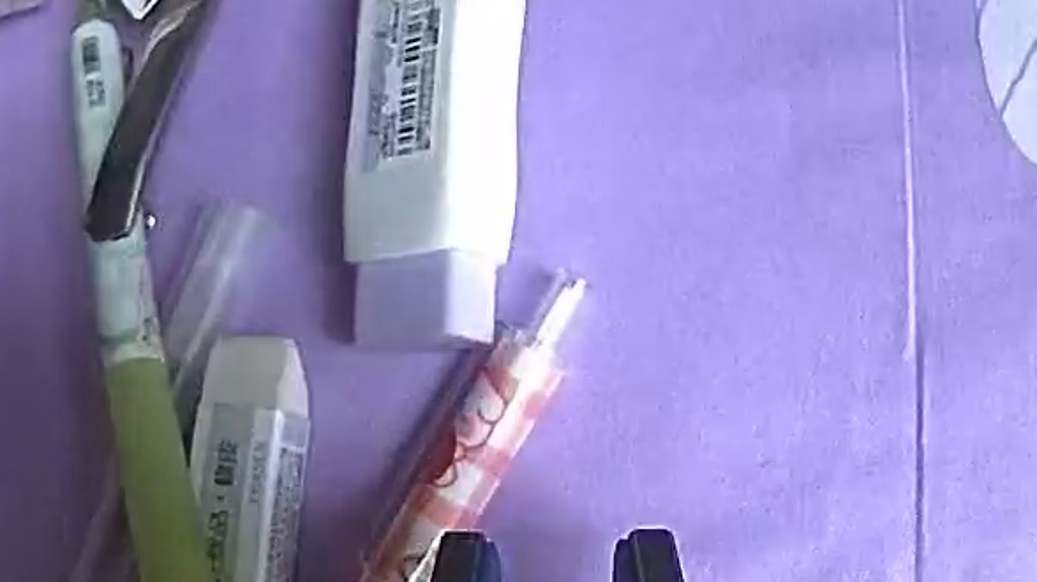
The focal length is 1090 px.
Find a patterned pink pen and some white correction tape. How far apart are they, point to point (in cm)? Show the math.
Patterned pink pen: at (447, 487), depth ≈ 14.8 cm
White correction tape: at (438, 99), depth ≈ 15.5 cm
Difference across the image ≈ 5.5 cm
Depth difference = 15.5 - 14.8 = 0.7 cm
Total distance = √(difference across the image² + depth difference²) = √(5.5² + 0.7²) = 5.5 cm
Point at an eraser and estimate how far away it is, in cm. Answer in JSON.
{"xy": [246, 487], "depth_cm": 15.6}
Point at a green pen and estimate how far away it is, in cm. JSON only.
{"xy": [141, 381], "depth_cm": 15.8}
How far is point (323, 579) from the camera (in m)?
0.159
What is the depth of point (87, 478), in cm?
17.6
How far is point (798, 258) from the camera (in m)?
0.152
